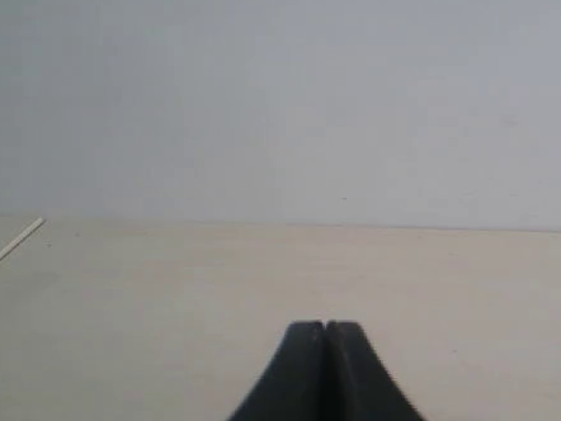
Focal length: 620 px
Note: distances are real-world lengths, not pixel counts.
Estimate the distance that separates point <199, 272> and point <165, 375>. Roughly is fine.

about 16 cm

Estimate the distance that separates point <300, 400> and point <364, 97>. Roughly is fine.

about 58 cm

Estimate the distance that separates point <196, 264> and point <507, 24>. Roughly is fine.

about 38 cm

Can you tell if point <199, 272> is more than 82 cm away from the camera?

no

